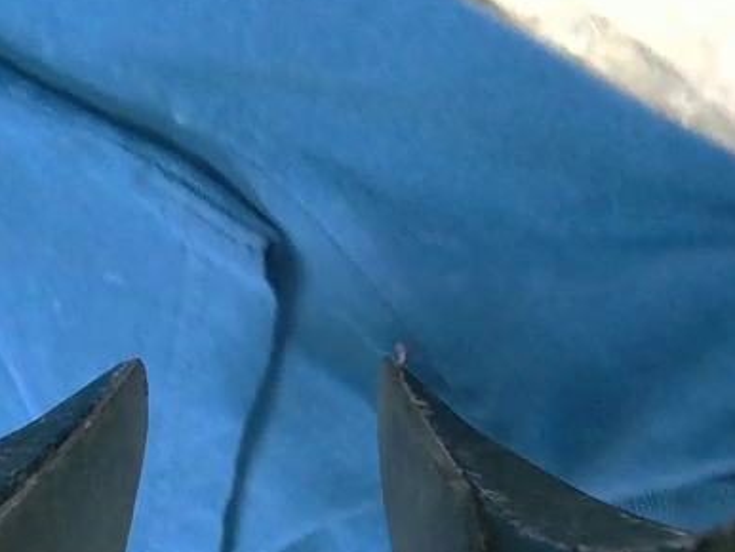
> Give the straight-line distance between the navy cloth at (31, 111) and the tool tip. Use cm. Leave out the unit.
7.6
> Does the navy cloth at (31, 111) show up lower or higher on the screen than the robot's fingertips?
higher
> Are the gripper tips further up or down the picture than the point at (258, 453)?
up
